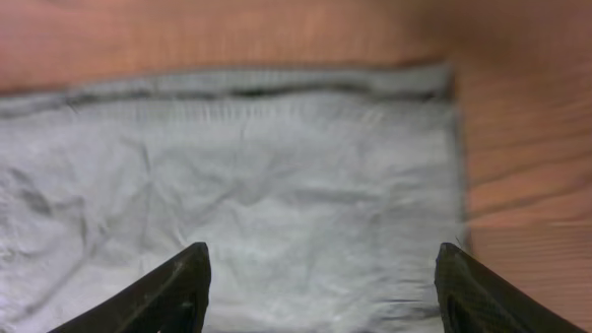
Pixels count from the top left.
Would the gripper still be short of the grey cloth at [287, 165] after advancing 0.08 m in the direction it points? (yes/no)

Yes

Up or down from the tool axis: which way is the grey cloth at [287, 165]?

down

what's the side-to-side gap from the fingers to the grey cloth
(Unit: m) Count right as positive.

-0.03

